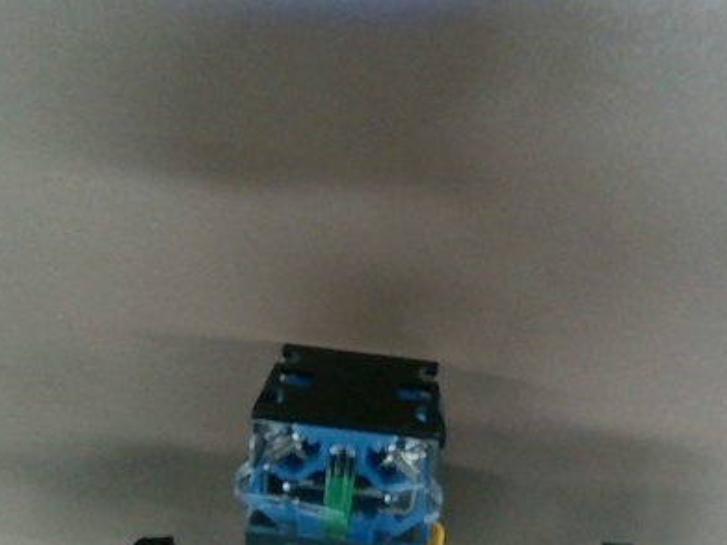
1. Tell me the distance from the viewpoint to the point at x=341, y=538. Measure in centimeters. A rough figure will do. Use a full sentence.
Looking through the camera, the point at x=341, y=538 is about 13 cm away.
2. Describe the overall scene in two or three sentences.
A small boxy component with a dark top and a clear front showing metal parts sits near the bottom of the view. It rests on a plain, greyish-brown surface with soft shadows. The rest of the surface is mostly empty, and small dark tips poke in at the bottom edge.
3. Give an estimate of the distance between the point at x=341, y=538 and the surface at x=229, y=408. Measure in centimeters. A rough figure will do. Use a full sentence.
Measured in 3D, the distance from the point at x=341, y=538 to the surface at x=229, y=408 is 4 cm.
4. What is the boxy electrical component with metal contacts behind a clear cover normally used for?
Switching electrical circuits
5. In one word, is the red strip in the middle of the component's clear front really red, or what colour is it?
Green
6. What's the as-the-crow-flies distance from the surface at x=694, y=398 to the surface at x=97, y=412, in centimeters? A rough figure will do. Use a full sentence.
The 3D distance between the surface at x=694, y=398 and the surface at x=97, y=412 comes to 13 cm.
